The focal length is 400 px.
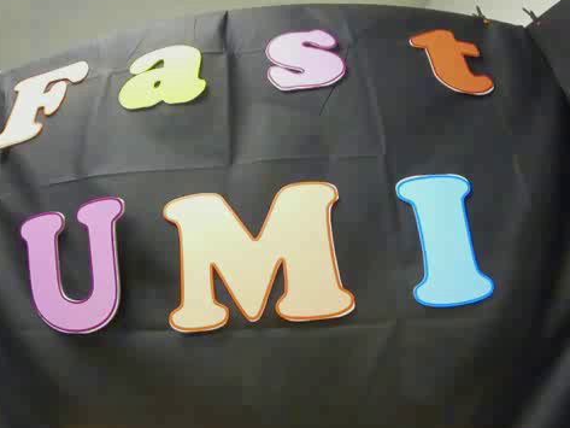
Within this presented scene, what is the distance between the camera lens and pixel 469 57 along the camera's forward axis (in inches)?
37.31

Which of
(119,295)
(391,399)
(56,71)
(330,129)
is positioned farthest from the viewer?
(56,71)

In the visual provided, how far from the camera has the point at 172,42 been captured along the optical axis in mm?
1017

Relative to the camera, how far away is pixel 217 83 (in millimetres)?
931

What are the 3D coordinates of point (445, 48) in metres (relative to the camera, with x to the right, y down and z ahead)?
(0.453, -0.578, 0.960)

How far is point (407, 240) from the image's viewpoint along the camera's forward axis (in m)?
0.75

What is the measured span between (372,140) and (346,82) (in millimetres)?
207

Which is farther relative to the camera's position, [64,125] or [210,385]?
[64,125]

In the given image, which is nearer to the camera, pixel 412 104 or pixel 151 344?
pixel 151 344

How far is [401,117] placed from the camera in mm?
865

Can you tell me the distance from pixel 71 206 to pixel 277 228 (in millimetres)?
494

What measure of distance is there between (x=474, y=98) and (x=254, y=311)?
813mm

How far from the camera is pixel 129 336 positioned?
27.73 inches

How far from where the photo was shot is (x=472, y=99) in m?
0.88

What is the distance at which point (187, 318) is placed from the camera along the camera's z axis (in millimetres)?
711

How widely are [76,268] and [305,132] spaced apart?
61.5cm

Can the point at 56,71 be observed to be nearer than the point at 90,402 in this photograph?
No

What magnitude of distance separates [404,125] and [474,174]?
199mm

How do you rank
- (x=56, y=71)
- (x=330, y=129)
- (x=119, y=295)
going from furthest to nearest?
(x=56, y=71)
(x=330, y=129)
(x=119, y=295)

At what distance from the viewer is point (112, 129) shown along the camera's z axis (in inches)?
35.35

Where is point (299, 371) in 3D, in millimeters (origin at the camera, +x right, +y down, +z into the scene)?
(30, 334, 669)

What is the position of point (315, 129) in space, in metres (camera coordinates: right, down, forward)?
(0.069, -0.222, 0.865)

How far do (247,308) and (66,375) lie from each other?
45.7 cm
